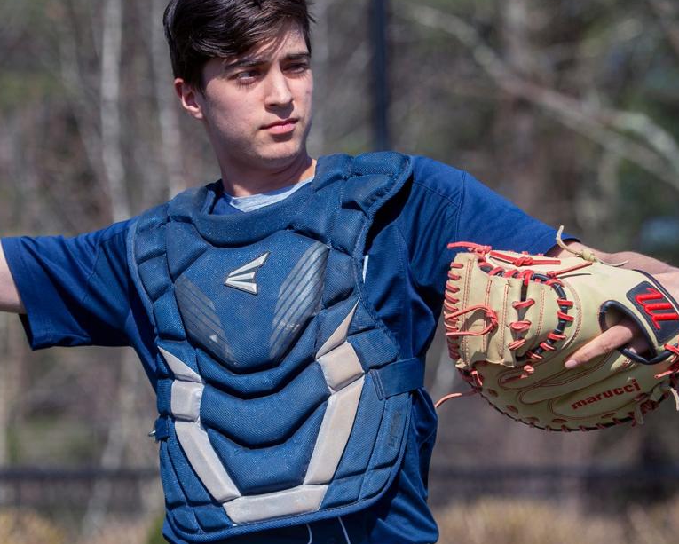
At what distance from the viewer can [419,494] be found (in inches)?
97.3

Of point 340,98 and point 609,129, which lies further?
point 609,129

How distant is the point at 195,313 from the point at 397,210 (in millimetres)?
404

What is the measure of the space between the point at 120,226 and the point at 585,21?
20971mm

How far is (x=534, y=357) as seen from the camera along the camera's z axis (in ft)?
7.56

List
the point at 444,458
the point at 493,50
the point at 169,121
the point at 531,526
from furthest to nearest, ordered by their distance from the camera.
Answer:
the point at 493,50, the point at 444,458, the point at 169,121, the point at 531,526

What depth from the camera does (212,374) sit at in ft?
8.02

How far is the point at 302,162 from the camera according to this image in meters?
2.63

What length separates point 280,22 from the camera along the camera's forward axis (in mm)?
2481

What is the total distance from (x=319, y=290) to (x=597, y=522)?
1053cm

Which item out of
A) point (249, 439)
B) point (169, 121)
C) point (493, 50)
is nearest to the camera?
point (249, 439)

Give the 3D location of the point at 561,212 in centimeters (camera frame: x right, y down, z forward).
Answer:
(362, -97, 2304)

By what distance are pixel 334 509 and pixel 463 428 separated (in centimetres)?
1646

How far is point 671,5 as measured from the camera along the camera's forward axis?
20595 mm

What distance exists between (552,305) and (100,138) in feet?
45.4

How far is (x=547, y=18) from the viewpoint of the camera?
22.4 m

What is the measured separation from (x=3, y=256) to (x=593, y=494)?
16222 millimetres

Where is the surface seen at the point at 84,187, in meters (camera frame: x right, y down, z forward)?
(-2.89, -0.96, 15.90)

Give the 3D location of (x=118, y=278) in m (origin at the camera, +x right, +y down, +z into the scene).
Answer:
(-0.42, 0.01, 2.68)

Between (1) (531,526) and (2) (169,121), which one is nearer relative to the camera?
(1) (531,526)

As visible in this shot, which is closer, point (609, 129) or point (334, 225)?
point (334, 225)

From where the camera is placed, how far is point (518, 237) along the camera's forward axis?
8.07ft

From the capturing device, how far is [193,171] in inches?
576
